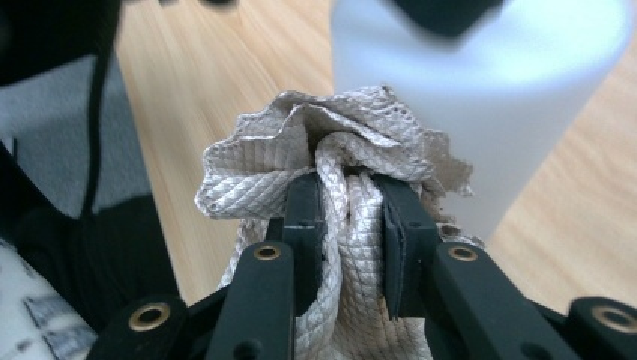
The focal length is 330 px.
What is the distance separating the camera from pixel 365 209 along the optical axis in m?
0.088

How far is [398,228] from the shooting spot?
0.077 meters

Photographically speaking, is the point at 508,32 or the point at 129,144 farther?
the point at 129,144

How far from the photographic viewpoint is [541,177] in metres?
0.195

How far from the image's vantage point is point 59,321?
205mm

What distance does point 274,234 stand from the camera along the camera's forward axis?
0.296ft

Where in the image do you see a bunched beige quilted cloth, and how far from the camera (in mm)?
(331, 150), 97 mm

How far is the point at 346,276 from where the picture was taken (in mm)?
85

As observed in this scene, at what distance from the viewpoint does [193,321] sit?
64 mm

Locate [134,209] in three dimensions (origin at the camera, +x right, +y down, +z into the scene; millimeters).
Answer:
(-161, 25, 285)

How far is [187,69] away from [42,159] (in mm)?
1258

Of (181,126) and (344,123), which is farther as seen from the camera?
(181,126)

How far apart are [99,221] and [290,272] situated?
289 millimetres

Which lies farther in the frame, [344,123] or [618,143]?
[618,143]

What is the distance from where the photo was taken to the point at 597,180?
190 mm

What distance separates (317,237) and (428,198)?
45mm

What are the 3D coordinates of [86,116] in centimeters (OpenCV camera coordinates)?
(-93.0, -26.1, 130.4)

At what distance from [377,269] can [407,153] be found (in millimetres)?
34
